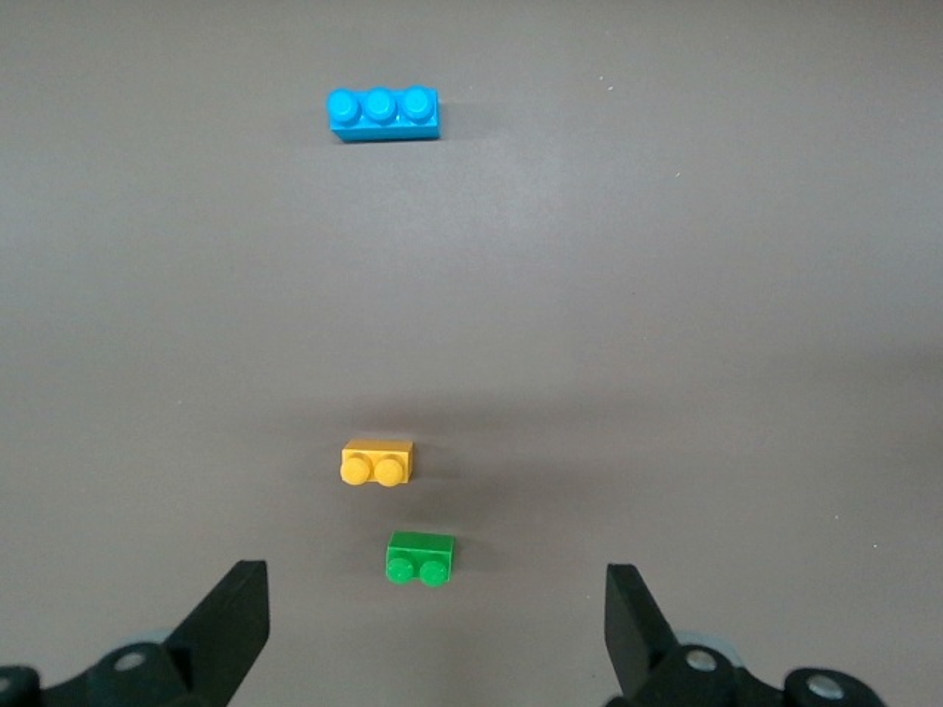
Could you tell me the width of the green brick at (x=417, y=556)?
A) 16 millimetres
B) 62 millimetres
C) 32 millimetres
B
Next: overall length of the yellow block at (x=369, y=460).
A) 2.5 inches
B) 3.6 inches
A
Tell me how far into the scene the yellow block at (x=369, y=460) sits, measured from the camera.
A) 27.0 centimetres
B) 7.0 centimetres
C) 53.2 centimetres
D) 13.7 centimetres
C
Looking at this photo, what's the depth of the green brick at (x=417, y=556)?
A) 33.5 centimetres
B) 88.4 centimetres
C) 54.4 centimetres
C
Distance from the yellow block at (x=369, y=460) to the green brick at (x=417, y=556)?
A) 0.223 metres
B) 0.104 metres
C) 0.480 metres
B
